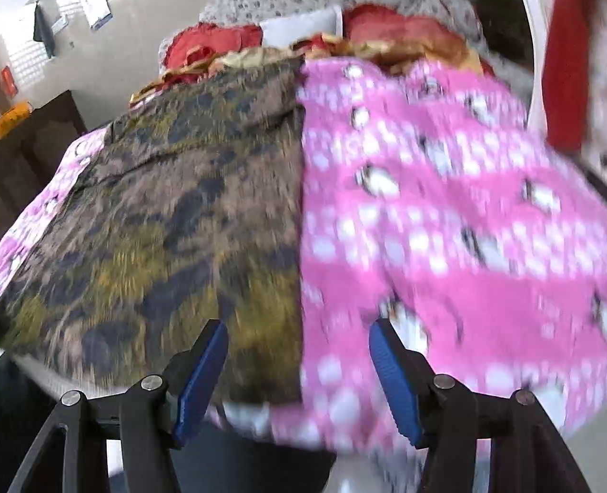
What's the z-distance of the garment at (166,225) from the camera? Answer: 25.7 cm, roughly.
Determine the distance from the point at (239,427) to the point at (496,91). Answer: That's roughly 61.0 cm.
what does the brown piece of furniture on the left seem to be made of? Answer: it looks like it's made of dark wood.
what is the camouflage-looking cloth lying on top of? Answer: the pink patterned blanket
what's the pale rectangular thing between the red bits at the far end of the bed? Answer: looks like a pillow
